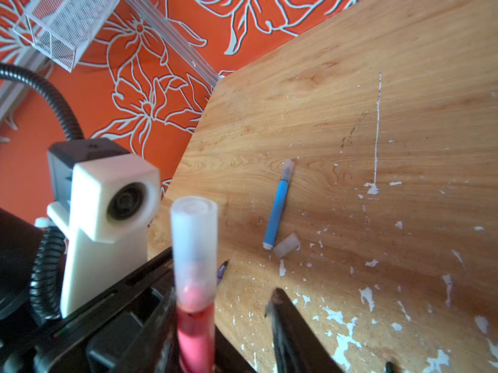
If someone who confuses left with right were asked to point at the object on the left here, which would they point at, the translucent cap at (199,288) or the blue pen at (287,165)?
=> the blue pen
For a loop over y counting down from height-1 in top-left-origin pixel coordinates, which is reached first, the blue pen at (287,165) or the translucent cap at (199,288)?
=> the translucent cap
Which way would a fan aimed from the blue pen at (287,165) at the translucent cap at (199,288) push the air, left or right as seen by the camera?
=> left
